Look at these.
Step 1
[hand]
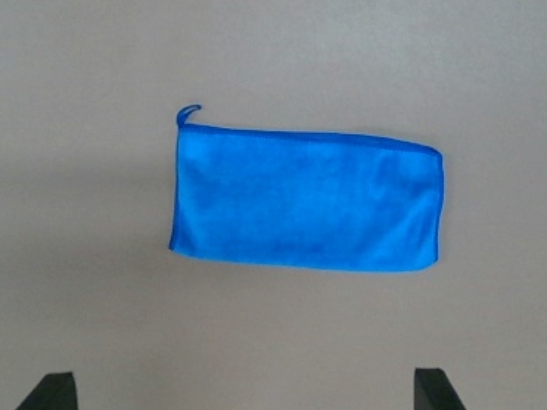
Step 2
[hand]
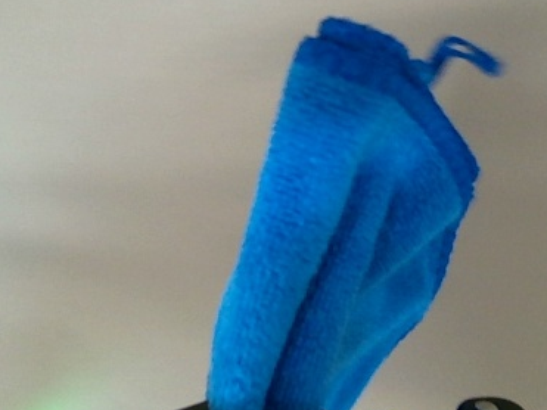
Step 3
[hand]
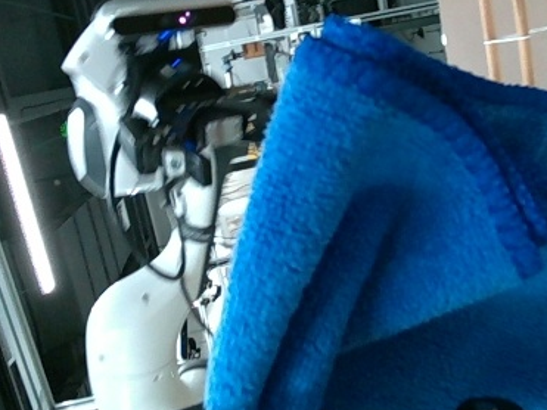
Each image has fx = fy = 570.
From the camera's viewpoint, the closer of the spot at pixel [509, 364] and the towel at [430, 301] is the towel at [430, 301].
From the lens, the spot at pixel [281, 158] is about 9.4 centimeters away.
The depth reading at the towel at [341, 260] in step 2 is 10.8 centimeters.
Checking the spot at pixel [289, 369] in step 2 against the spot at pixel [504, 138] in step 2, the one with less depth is the spot at pixel [289, 369] in step 2.
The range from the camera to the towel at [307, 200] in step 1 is 63.3 centimeters.
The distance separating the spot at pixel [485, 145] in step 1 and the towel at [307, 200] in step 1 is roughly 20.4 centimeters.
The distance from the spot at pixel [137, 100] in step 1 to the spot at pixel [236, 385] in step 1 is 34.8 centimeters.
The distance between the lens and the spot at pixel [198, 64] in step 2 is 43.2 centimeters.
